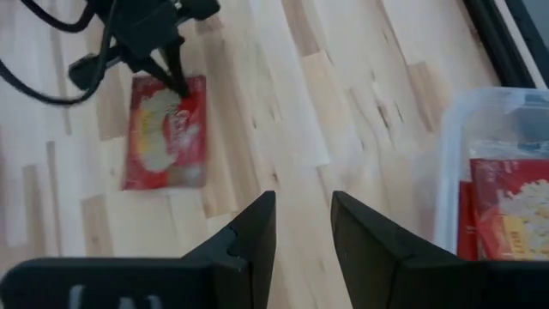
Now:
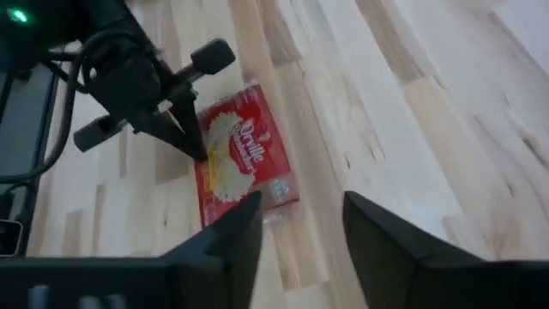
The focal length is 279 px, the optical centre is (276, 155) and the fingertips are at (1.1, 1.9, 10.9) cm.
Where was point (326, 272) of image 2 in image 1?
[235, 204]
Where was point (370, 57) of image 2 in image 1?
[279, 30]
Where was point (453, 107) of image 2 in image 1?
[335, 80]
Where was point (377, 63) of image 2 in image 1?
[284, 37]
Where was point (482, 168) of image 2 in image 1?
[348, 130]
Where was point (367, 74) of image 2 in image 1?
[275, 46]
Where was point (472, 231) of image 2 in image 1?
[334, 174]
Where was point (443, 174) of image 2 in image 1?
[321, 134]
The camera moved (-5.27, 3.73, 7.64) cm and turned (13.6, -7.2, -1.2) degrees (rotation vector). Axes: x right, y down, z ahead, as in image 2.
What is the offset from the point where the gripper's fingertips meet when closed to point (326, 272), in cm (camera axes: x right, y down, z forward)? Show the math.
Same point in image 1: (235, 204)
Lens distortion: small
Corrected for the turn = (235, 204) rotated by (-13.6, 7.2, 1.2) degrees = (267, 275)
Parallax in x = 267 - 326 = -59 px
Pixels from centre = 267 - 276 = -9 px
Depth = (focal length · move right - pixels from centre · move ahead) / parallax = (279 · (-5.27) - (-9) · 7.64) / (-59) = (-1470.33 - (-68.76)) / (-59) = -1401.57 / (-59) = 23.8 cm
Right of the camera = (x - centre x) · depth / focal length = (326 - 276) · 23.8 / 279 = 4.3 cm
Down from the camera = (y - centre y) · depth / focal length = (272 - 155) · 23.8 / 279 = 10.0 cm
From the fingertips = (right, down, depth) - fingertips = (4.3, 10.0, 23.8) - (1.1, 1.9, 10.9) = (3.2, 8.1, 12.9) cm
Between the fingers? no
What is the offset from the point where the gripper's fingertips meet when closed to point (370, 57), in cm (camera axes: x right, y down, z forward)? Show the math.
Same point in image 1: (279, 30)
Lens distortion: small
Corrected for the turn = (279, 30) rotated by (-13.6, 7.2, 1.2) degrees = (315, 103)
Parallax in x = 315 - 370 = -55 px
Pixels from centre = 315 - 276 = 39 px
Depth = (focal length · move right - pixels from centre · move ahead) / parallax = (279 · (-5.27) - 39 · 7.64) / (-55) = (-1470.33 - 297.96) / (-55) = -1768.29 / (-55) = 32.2 cm
Right of the camera ≈ 11.0 cm
Down from the camera ≈ -11.5 cm
From the fingertips = (right, down, depth) - fingertips = (11.0, -11.5, 32.2) - (1.1, 1.9, 10.9) = (9.9, -13.4, 21.3) cm
Between the fingers? no
